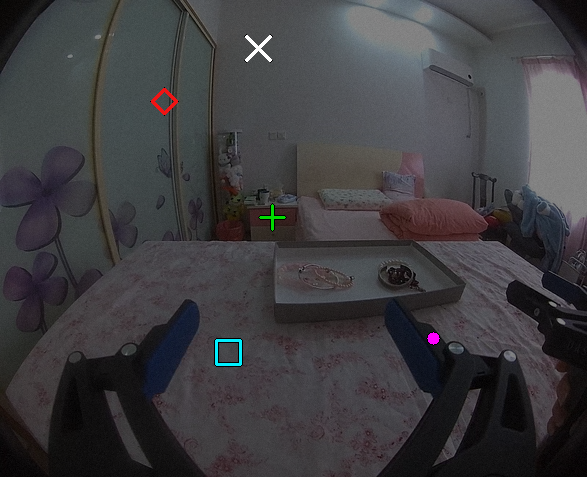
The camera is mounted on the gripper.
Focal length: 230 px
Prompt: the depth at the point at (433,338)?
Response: 7.0cm.

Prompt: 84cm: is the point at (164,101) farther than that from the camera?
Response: Yes.

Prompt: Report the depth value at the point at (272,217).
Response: 209.4cm.

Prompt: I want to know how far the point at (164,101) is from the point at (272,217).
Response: 137.6cm.

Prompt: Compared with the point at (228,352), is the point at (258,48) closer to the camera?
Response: No.

